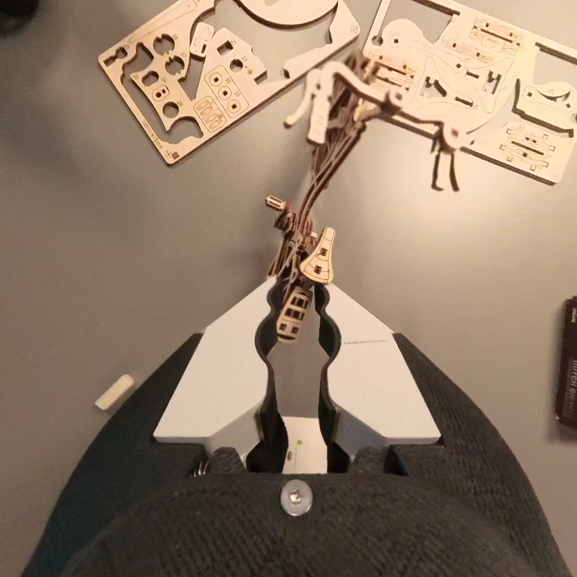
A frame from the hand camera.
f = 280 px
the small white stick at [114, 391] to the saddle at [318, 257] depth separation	71 millimeters
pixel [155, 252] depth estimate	209 millimeters
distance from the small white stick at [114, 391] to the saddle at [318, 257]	177 millimeters
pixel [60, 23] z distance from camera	217 millimeters
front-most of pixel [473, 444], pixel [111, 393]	pixel [473, 444]
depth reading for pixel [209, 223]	208 millimeters
